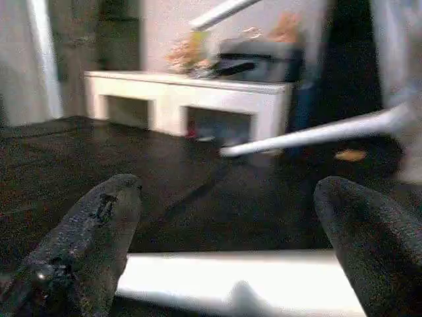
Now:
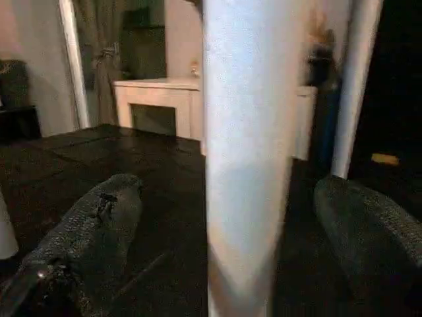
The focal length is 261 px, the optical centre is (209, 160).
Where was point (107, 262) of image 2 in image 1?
on the gripper
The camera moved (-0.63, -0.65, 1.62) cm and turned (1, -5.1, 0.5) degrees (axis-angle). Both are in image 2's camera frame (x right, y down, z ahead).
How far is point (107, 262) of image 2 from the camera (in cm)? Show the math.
Match in image 1: it moves with the camera, so can't triangulate
Depth by eye ≈ 7.1 cm
